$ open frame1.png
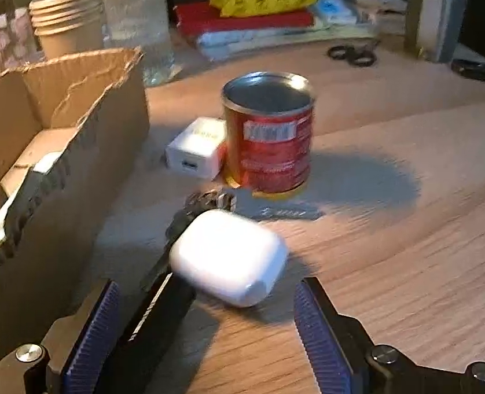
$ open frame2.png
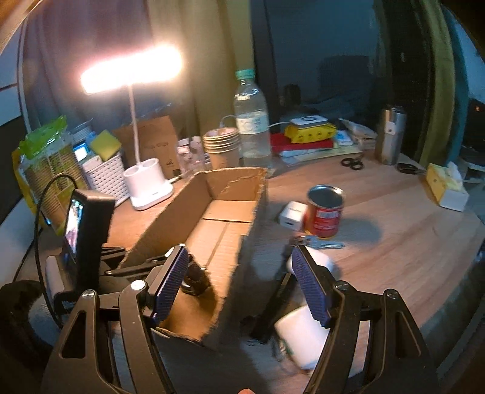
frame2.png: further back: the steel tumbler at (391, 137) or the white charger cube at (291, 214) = the steel tumbler
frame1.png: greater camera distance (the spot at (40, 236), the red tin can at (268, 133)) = the red tin can at (268, 133)
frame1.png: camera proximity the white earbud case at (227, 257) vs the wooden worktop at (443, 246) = the white earbud case
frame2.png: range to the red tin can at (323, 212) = 22 cm
